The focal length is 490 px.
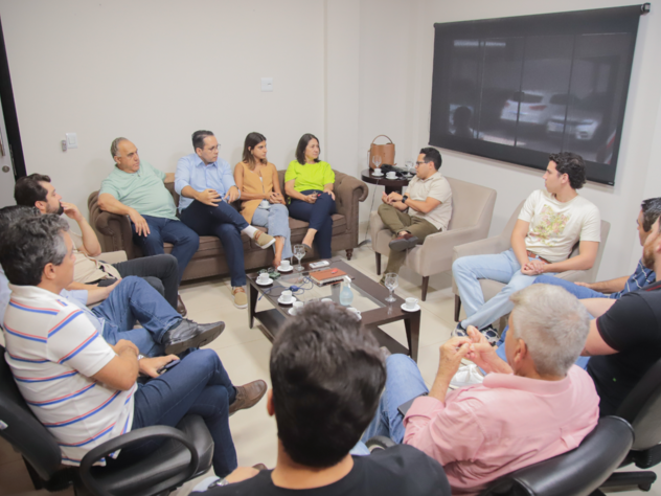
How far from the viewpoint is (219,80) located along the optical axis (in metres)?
4.54

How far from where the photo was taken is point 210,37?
14.5 feet

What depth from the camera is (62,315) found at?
1.51m

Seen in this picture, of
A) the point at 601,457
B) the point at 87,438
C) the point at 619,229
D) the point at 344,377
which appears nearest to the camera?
the point at 344,377

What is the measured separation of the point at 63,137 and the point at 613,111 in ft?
14.1

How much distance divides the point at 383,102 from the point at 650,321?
4.20 meters

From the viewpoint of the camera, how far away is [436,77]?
5.04 m

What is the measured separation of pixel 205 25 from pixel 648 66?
3524 millimetres

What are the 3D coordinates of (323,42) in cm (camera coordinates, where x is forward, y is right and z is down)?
(488, -7, -204)

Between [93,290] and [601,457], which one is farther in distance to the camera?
[93,290]

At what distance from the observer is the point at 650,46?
327 cm

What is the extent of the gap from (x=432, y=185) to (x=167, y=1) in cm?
271

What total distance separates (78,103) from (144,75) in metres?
0.58

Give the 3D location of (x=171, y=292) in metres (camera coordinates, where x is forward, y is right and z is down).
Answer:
(3.25, -1.04, 0.29)

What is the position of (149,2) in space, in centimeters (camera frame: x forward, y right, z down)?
(413, -150, -203)

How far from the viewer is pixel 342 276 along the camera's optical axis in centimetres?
322

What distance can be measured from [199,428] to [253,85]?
3.63 meters

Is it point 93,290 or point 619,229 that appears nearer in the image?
point 93,290

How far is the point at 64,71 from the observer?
13.1 ft

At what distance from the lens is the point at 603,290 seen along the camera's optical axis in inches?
104

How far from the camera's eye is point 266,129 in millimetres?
4855

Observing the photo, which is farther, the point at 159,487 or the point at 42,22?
the point at 42,22

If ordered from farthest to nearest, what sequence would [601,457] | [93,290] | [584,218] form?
[584,218] > [93,290] > [601,457]
